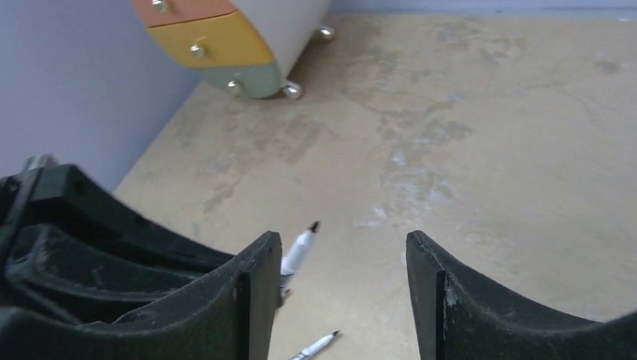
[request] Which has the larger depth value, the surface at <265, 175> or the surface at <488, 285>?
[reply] The surface at <265, 175>
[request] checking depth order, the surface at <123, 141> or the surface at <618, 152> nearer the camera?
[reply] The surface at <618, 152>
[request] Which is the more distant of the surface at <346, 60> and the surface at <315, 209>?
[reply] The surface at <346, 60>
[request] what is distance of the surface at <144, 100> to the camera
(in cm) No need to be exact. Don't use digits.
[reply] Eighty-three centimetres
